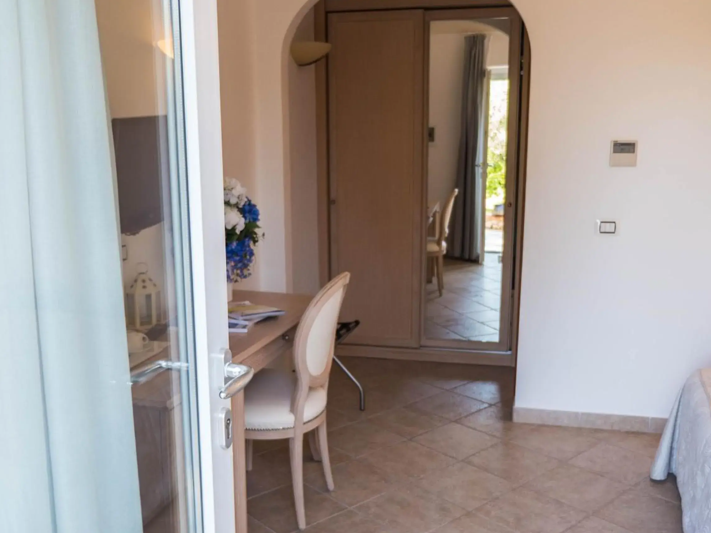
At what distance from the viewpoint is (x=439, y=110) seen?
15.4 ft

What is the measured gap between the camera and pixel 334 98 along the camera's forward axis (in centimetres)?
480

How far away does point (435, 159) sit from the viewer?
15.7ft

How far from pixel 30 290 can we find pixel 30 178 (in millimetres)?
145

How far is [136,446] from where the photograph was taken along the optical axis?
119 cm

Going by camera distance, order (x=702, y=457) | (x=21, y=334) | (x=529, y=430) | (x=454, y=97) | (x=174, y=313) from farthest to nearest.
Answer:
(x=454, y=97) → (x=529, y=430) → (x=702, y=457) → (x=174, y=313) → (x=21, y=334)

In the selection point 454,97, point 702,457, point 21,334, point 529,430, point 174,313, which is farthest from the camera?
point 454,97

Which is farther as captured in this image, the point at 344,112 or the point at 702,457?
the point at 344,112

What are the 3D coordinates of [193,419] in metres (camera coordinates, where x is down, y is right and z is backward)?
(0.25, -0.26, -1.25)

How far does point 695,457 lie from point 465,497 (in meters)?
0.85

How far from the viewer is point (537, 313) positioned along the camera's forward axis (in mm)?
3755

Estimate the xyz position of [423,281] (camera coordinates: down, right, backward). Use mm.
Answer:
(93, 427, -4897)

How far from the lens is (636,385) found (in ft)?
12.1

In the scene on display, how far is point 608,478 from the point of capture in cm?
322

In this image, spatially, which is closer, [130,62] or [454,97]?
[130,62]

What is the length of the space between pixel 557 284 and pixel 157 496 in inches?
110

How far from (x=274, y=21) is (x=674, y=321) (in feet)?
7.78

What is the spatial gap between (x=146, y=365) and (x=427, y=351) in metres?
3.83

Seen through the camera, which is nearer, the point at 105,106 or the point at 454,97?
the point at 105,106

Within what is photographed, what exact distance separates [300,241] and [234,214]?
193 centimetres

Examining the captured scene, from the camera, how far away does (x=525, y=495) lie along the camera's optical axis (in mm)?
3063

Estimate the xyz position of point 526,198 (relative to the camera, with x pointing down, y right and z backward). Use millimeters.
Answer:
(-317, 799, -3673)

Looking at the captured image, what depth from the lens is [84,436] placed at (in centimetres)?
110
